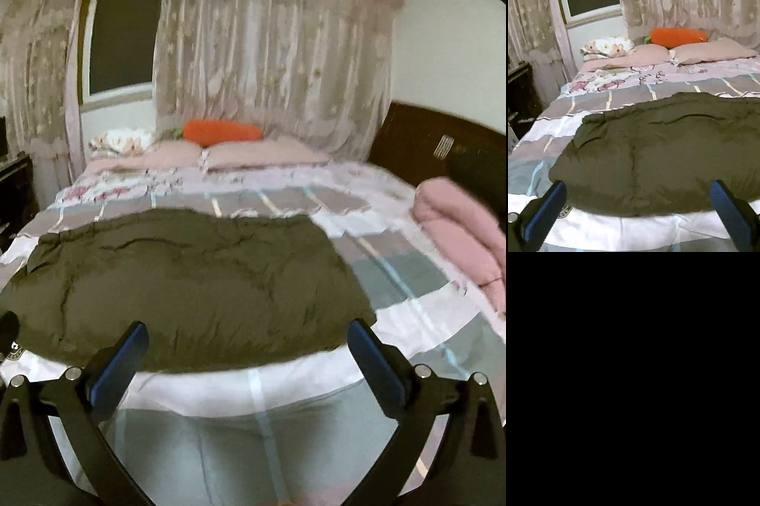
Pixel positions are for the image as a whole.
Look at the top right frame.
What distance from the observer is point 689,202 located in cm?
27.2

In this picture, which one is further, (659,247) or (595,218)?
(595,218)

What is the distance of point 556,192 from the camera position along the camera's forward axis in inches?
3.54

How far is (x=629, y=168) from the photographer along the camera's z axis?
296mm

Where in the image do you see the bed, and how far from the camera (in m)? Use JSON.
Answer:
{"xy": [608, 238], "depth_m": 0.297}

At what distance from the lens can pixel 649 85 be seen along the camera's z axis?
84.6 centimetres

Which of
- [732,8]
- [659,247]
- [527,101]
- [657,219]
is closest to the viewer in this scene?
[659,247]

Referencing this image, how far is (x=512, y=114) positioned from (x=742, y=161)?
6.774ft

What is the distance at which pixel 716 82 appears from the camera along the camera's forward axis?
784mm

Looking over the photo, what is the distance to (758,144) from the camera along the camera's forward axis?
0.903ft

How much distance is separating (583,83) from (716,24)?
123.4 cm

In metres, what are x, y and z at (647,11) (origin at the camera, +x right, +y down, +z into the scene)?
(0.105, -0.966, 1.251)

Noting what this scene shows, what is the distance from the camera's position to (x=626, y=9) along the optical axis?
4.081ft

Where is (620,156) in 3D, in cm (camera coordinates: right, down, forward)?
(-2.5, 5.4, 31.0)

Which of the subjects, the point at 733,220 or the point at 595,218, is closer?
the point at 733,220

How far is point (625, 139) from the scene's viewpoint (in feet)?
1.120

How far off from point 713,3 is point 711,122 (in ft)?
4.710

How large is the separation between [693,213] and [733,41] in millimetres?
1481
